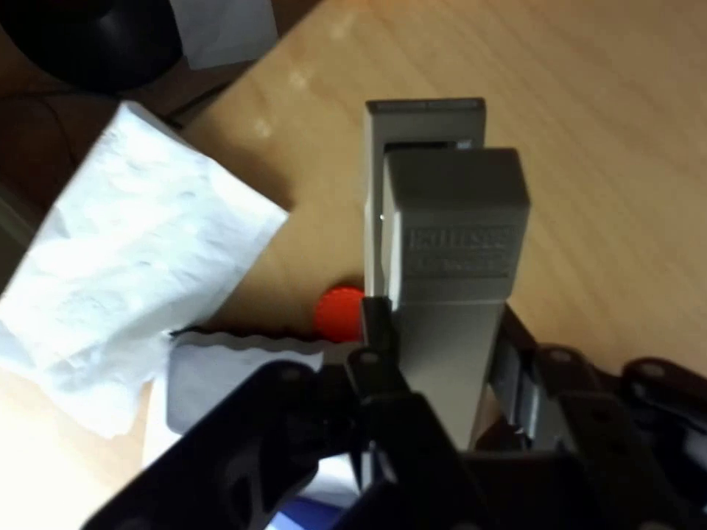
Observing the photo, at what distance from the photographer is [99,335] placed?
279 millimetres

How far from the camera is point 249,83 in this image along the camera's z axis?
0.792ft

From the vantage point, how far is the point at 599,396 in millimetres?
106

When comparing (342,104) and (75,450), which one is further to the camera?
(75,450)

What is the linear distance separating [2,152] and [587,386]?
1.144 metres

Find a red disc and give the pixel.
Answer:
(339, 316)

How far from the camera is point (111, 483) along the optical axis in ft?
1.092

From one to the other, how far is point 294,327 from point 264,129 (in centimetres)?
10.4

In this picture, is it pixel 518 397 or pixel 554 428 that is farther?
pixel 518 397

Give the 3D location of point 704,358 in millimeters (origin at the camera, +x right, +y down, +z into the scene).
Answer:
(187, 50, 294)

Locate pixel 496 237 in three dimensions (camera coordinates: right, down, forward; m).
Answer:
(0.033, -0.006, 0.126)

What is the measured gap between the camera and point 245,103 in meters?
0.245

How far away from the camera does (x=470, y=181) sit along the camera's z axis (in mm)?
126

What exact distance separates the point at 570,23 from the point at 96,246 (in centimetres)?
24.1

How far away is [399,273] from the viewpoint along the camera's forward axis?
0.132 meters

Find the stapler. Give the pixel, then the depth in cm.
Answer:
(454, 249), 12.8 cm

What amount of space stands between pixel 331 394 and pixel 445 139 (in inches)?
3.23

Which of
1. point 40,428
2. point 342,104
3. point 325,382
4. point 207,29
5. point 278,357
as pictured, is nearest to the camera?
point 325,382

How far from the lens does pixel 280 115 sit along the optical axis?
0.247 metres
